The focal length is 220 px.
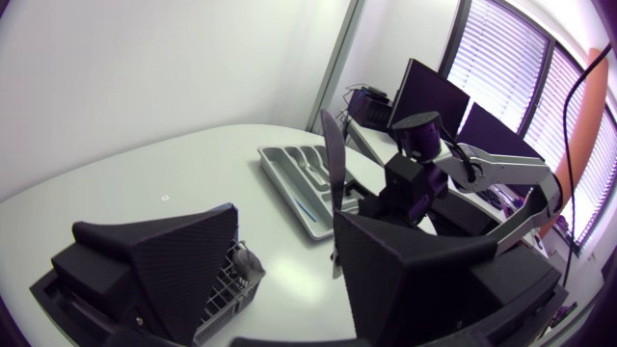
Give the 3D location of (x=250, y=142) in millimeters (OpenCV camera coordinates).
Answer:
(-190, -58, 825)

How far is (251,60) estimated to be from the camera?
2.729 ft

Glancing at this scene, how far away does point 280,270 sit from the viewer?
416mm

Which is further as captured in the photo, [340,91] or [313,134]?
[340,91]

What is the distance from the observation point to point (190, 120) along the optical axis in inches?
29.50

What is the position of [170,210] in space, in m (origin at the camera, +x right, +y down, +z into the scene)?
(-0.310, 0.128, 0.448)

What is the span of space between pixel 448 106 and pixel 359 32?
874 millimetres

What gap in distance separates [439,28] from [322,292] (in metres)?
2.315

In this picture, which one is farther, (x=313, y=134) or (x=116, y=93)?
(x=313, y=134)

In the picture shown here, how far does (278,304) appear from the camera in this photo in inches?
13.68

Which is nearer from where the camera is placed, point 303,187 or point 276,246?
point 276,246

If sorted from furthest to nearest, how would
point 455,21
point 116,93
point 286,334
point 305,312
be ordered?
point 455,21 > point 116,93 > point 305,312 > point 286,334

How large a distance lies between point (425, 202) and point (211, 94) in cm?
78.4

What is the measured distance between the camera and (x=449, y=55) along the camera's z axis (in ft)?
5.345

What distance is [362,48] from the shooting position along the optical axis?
1.621 meters

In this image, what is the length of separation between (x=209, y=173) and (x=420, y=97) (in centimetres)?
121.8

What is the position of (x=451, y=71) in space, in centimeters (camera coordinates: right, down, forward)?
(158.2, -89.1, 174.3)

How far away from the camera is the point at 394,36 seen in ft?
5.828

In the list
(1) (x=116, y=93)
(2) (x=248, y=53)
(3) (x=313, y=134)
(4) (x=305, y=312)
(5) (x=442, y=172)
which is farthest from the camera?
(3) (x=313, y=134)

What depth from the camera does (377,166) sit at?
0.972 metres

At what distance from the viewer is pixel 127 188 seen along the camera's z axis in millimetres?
443

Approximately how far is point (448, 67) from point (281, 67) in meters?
1.786

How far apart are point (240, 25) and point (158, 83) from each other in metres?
0.366
